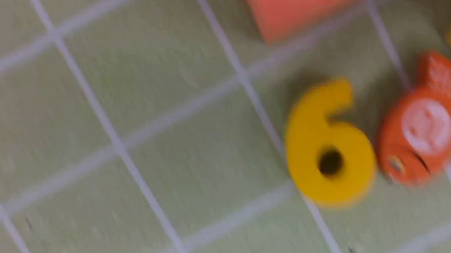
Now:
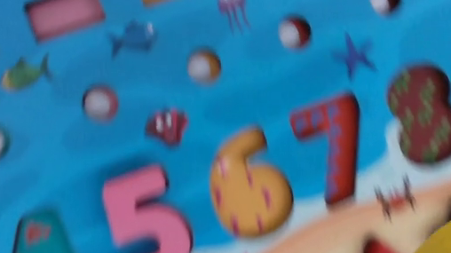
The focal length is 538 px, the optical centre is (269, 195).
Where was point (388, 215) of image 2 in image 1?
out of view
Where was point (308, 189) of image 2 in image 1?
out of view
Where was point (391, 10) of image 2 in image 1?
out of view
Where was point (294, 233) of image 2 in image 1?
out of view
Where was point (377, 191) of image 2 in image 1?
out of view
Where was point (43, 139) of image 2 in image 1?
out of view
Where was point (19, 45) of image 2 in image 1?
out of view
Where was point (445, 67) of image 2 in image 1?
out of view
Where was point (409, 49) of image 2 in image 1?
out of view
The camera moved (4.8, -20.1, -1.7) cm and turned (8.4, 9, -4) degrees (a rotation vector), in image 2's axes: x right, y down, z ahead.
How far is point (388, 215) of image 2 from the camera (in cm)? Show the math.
In image 1: out of view, so can't triangulate
Estimated depth: about 22.0 cm
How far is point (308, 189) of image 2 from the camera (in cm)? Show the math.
In image 1: out of view, so can't triangulate
Estimated depth: about 21.5 cm
